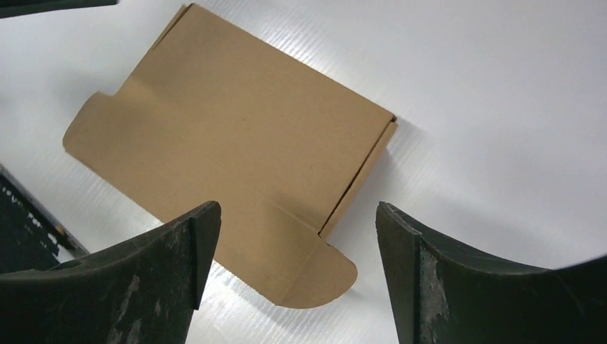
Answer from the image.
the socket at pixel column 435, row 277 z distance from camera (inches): not in frame
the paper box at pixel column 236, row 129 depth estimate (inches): 8.2
